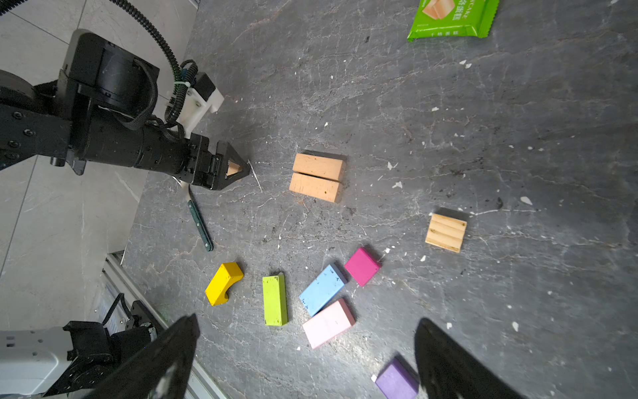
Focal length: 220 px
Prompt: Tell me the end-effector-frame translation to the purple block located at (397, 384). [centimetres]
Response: Right by 9.2 cm / down by 16.3 cm / forward by 5.6 cm

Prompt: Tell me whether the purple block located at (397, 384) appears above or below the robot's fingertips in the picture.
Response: Below

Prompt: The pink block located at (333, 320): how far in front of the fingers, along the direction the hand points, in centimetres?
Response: Approx. 11.1 cm

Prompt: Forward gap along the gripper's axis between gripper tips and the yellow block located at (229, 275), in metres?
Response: Approx. 0.195 m

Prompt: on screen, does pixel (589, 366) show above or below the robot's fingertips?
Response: Below

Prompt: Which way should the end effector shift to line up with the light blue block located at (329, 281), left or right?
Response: Right

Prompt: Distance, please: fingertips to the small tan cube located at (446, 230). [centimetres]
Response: Approx. 18.9 cm

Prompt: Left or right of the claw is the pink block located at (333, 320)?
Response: Right

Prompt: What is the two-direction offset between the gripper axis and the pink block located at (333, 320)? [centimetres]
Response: Right by 3.4 cm / down by 14.8 cm

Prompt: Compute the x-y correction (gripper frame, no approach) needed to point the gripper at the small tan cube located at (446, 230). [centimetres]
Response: Right by 14.1 cm / down by 3.6 cm

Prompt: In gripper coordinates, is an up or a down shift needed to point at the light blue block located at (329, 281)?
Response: Down

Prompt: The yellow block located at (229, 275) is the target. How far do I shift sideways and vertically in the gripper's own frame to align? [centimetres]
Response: Left by 11.4 cm / down by 16.1 cm

